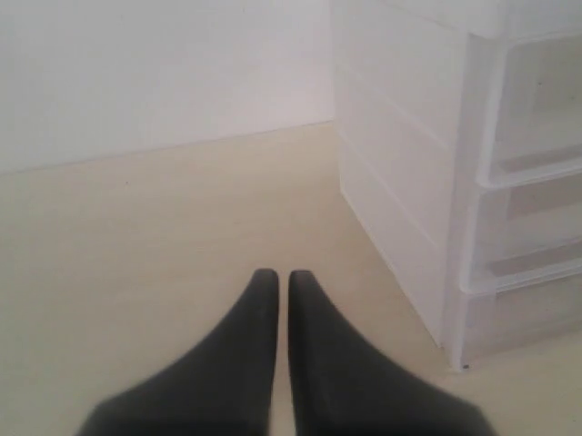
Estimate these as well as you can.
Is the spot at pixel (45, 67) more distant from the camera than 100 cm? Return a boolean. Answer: False
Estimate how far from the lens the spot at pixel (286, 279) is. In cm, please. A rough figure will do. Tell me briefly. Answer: Depth: 11 cm.
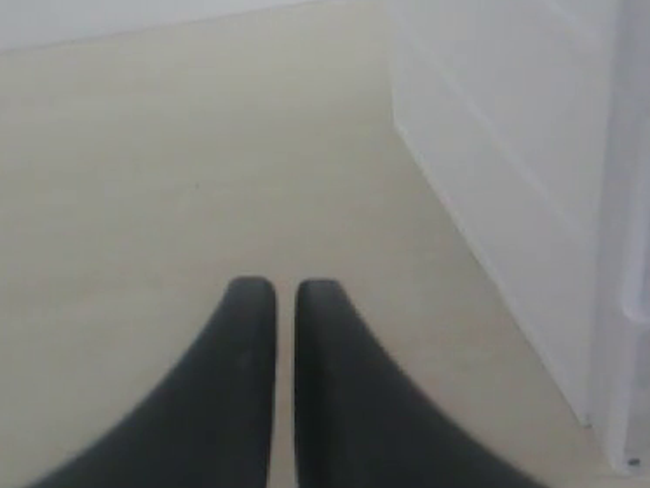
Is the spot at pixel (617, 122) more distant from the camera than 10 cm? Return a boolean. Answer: True
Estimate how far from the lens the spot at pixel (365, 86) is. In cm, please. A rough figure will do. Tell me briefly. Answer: Depth: 56 cm.
